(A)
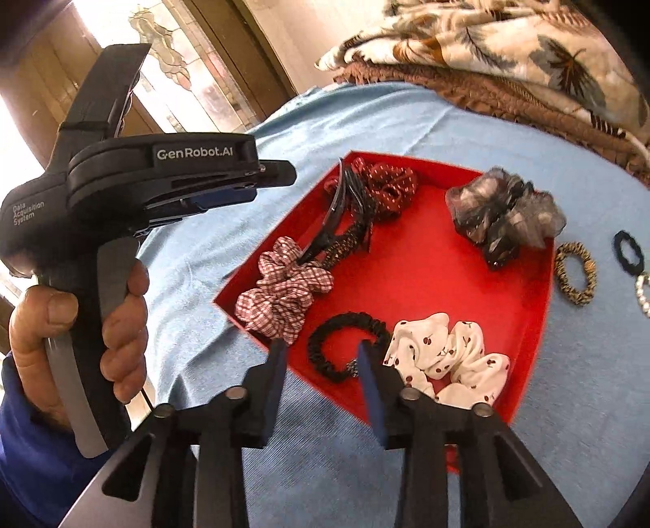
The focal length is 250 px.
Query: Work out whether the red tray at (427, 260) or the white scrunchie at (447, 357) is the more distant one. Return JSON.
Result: {"value": "red tray"}
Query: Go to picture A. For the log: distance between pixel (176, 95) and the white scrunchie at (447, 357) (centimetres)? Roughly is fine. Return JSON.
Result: {"value_cm": 105}
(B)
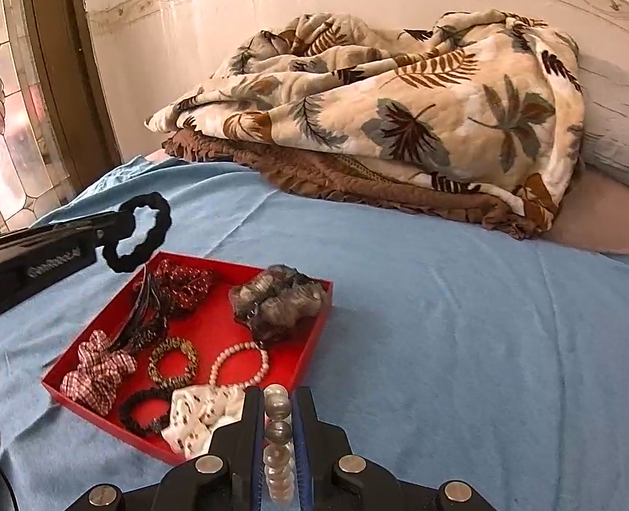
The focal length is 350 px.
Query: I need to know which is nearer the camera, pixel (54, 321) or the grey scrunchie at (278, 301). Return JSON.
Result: {"value": "grey scrunchie at (278, 301)"}
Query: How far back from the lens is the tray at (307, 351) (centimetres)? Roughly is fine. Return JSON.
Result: {"value_cm": 30}
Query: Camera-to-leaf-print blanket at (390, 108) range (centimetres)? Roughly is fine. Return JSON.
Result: {"value_cm": 50}
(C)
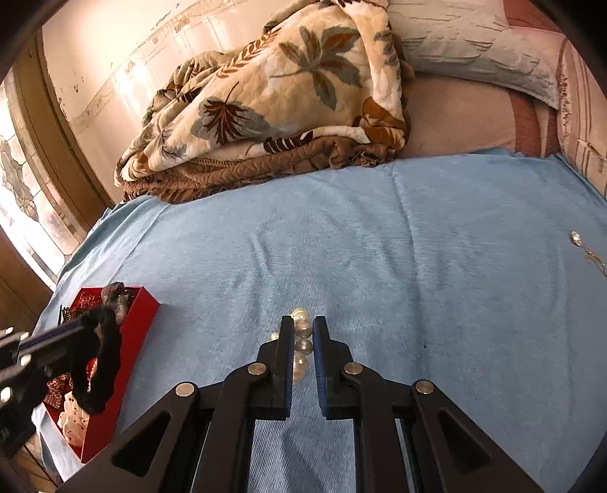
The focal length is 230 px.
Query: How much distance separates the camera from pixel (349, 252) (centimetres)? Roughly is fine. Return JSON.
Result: {"value_cm": 23}
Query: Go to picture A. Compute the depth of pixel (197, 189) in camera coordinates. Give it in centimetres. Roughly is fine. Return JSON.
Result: {"value_cm": 10}
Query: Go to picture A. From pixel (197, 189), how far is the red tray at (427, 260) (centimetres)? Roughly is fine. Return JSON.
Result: {"value_cm": 17}
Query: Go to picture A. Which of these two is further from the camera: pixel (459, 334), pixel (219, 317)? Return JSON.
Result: {"value": "pixel (219, 317)"}
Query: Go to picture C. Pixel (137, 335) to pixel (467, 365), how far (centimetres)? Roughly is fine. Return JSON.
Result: {"value_cm": 32}
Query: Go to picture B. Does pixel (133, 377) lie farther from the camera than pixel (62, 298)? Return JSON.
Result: {"value": false}
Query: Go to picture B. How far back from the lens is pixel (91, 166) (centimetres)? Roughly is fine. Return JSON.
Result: {"value_cm": 103}
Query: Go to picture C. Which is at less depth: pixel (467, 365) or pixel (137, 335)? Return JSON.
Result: {"value": "pixel (467, 365)"}
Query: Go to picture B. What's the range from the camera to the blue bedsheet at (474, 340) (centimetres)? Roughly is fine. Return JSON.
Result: {"value_cm": 34}
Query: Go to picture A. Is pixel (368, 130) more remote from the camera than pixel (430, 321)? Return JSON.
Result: {"value": true}
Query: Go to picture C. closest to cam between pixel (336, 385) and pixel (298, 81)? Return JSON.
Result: {"value": "pixel (336, 385)"}
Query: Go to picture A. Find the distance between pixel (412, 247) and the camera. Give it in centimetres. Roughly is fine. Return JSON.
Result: {"value_cm": 21}
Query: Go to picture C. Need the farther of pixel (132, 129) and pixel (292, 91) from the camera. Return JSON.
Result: {"value": "pixel (132, 129)"}
